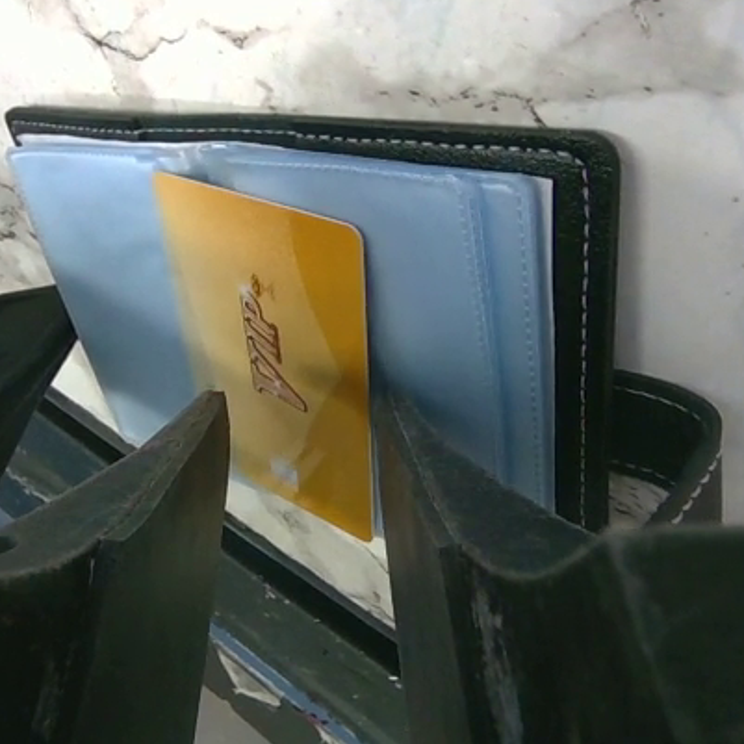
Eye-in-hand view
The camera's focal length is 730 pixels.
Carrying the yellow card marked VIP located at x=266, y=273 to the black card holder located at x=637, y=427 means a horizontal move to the right in the frame.
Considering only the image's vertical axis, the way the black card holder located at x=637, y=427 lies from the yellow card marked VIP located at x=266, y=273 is down.
